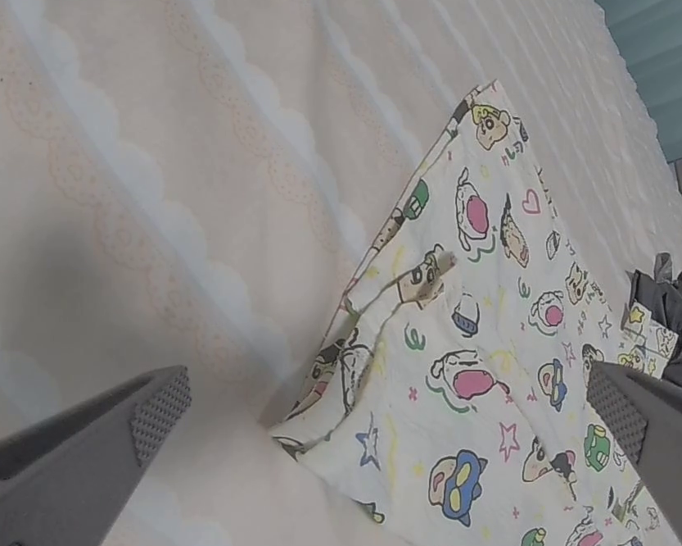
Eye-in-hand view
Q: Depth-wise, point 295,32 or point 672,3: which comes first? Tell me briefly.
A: Point 295,32, it seems.
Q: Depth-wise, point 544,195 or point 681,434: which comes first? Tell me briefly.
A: Point 681,434, it seems.
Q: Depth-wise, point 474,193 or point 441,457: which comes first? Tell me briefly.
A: Point 441,457, it seems.
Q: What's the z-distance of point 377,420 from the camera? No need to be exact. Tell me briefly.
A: That's 19 centimeters.
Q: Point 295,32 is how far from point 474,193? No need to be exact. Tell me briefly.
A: 17 centimeters
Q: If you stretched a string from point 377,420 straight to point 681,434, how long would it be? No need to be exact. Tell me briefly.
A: About 14 centimeters, straight-line.
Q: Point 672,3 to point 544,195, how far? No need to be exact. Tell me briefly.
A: Just about 133 centimeters.
